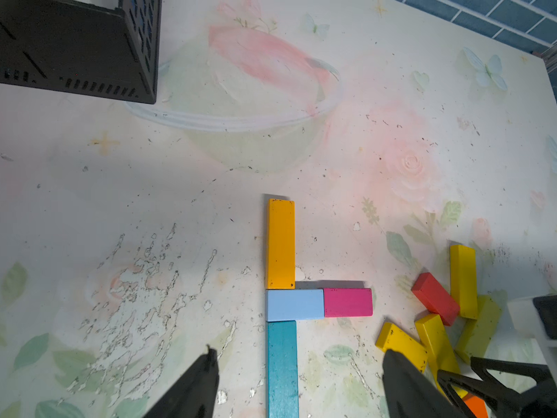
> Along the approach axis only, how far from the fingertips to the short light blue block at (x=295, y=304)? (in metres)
0.112 m
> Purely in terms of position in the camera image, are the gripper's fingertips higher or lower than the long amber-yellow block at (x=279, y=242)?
lower
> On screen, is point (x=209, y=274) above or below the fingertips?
above
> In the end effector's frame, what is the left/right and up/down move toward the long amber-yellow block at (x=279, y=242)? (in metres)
0.023 m to the left and 0.045 m down
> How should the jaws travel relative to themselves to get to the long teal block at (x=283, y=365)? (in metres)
0.018 m to the left, 0.130 m down and 0.078 m forward
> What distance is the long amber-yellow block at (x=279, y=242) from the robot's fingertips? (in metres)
0.154 m
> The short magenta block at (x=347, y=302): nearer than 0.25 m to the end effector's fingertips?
yes
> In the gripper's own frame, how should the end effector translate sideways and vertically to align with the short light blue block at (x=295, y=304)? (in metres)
0.007 m to the left and 0.092 m down
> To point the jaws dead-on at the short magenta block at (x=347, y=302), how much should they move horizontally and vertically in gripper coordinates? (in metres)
0.050 m to the right and 0.104 m down
